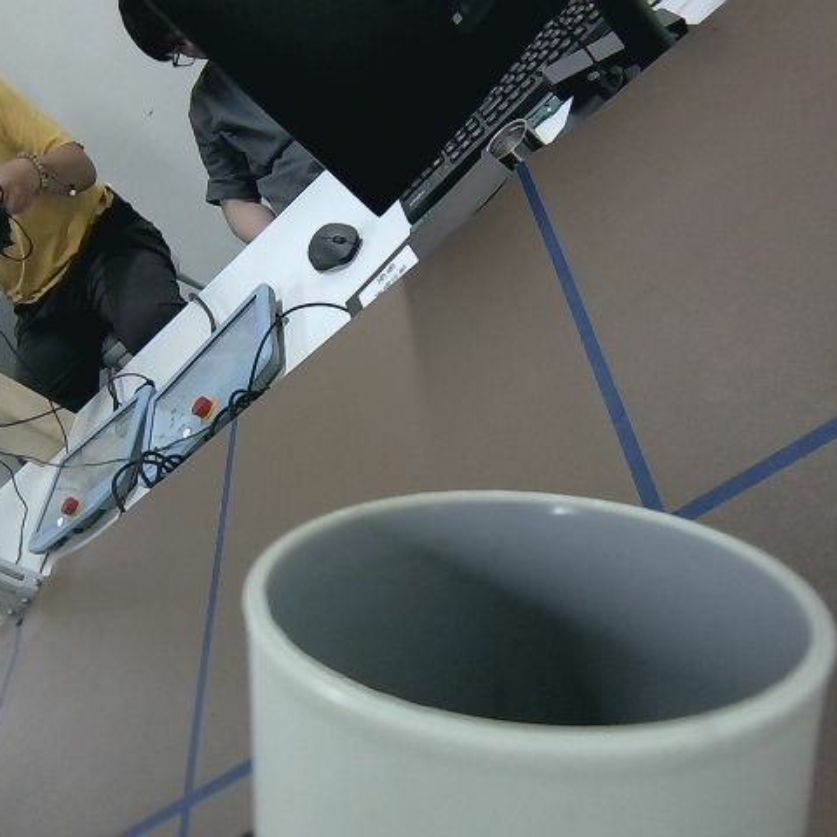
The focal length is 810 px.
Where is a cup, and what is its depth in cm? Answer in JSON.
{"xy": [482, 663], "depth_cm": 15.0}
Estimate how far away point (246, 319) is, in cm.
121.4
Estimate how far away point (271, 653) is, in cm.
9.8
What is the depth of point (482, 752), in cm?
8.3
